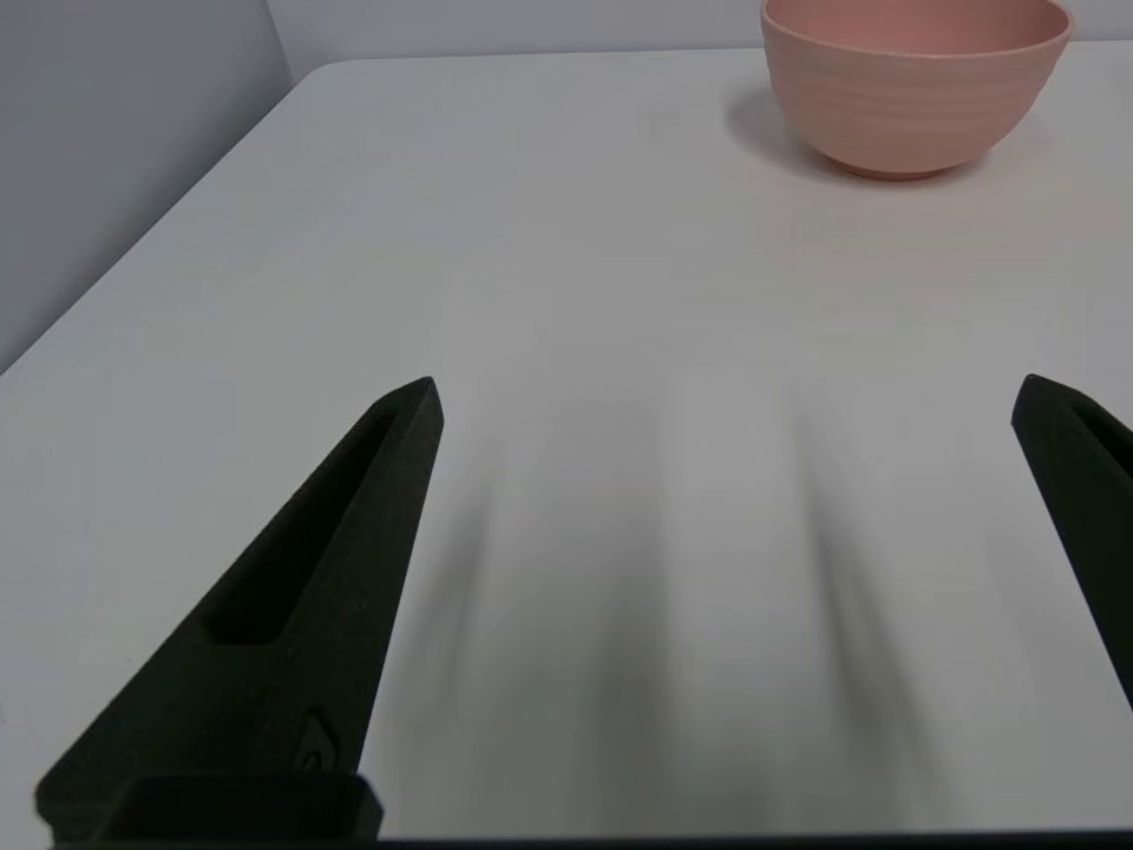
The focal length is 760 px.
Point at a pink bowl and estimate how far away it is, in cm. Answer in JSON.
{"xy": [915, 76], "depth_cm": 32.3}
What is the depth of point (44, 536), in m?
0.229
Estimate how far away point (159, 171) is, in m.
0.405
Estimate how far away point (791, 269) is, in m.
0.334
